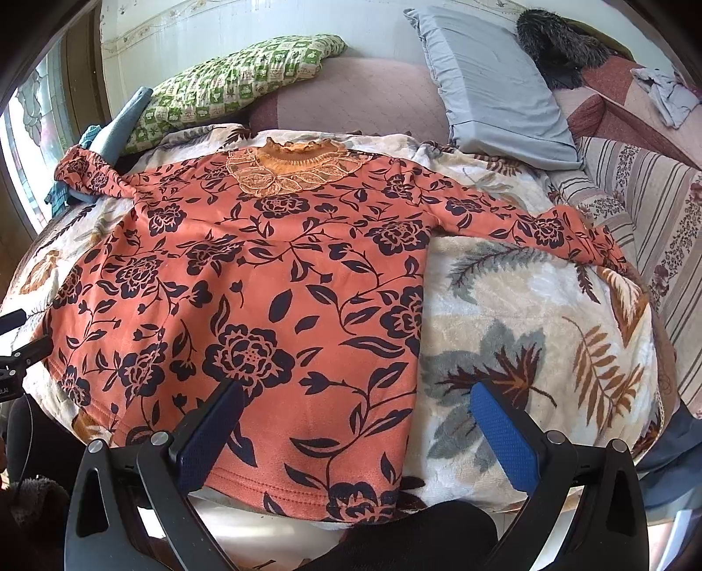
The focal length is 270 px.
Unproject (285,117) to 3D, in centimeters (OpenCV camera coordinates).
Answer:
(-17.9, -46.8, 55.8)

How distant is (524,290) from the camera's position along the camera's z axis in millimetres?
282

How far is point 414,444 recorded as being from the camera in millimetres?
175

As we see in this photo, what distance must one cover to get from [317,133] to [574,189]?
2.021 ft

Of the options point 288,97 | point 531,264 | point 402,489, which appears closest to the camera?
point 402,489

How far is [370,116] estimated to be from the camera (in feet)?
1.811

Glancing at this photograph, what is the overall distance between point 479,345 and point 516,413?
0.161 metres

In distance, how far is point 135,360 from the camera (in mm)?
163

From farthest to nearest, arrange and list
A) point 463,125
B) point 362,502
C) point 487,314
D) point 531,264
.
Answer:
1. point 463,125
2. point 531,264
3. point 487,314
4. point 362,502

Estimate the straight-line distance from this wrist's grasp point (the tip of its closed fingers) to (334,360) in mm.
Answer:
66

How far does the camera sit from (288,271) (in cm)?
24.3

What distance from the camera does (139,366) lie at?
0.527ft

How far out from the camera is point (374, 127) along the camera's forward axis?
0.566m

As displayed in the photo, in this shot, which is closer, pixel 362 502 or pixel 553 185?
pixel 362 502

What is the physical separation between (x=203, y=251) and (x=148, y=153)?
0.523 meters

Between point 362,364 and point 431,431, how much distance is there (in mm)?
75

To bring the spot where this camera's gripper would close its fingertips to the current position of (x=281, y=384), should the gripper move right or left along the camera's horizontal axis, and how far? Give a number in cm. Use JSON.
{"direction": "left", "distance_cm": 5.4}

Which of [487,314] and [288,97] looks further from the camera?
[288,97]

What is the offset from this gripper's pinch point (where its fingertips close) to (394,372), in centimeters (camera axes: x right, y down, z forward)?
(2.7, 1.5, 6.2)

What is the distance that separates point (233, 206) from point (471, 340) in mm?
322

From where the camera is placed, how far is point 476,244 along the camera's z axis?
31.4 cm

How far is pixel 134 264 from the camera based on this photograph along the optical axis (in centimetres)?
22.9

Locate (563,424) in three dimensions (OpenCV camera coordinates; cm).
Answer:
(19.9, 11.8, 18.2)

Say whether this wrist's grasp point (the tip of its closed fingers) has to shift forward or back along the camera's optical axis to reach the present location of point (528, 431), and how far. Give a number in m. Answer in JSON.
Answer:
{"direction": "back", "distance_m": 0.061}

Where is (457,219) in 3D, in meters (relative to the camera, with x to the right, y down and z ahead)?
(0.143, -0.114, 0.349)

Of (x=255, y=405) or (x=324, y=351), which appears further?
(x=324, y=351)

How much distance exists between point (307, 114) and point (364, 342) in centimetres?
61.9
